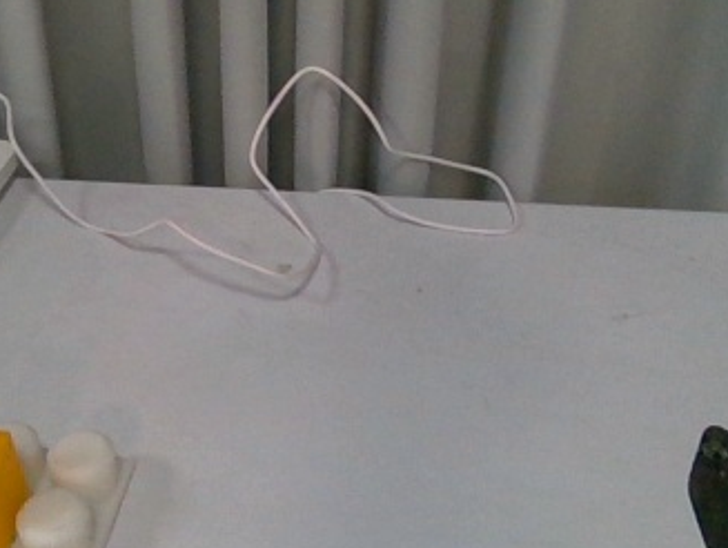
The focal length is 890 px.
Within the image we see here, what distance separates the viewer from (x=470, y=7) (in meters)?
0.57

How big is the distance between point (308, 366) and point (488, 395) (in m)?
0.09

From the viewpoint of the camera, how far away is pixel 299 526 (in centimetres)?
35.1

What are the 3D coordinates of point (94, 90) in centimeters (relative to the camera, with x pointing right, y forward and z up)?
(-19.2, 61.0, 13.1)

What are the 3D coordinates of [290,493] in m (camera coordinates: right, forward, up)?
(-0.031, 0.365, -0.090)

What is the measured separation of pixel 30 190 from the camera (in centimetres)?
57.0

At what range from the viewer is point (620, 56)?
583mm

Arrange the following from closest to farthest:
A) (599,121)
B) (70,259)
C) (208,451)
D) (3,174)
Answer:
(208,451)
(70,259)
(3,174)
(599,121)

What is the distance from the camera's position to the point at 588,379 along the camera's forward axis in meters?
0.44

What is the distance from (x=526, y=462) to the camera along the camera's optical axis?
15.39 inches

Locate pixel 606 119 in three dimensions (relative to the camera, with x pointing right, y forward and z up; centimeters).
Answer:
(15.7, 60.7, 10.2)

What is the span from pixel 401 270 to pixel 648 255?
14.8 centimetres

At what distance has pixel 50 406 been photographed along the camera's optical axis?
39.6cm

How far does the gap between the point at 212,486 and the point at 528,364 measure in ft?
0.56

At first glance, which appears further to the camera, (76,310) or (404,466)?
(76,310)

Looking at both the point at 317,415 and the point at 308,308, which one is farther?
the point at 308,308

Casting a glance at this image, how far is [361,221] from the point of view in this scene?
1.833 feet

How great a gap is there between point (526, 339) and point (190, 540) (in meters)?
0.20

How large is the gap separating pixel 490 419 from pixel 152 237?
0.23 metres

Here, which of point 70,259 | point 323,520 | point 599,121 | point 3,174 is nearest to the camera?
point 323,520

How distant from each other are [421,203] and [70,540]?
13.38 inches

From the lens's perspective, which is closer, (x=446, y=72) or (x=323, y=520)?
(x=323, y=520)

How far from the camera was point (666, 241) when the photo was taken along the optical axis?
560 millimetres
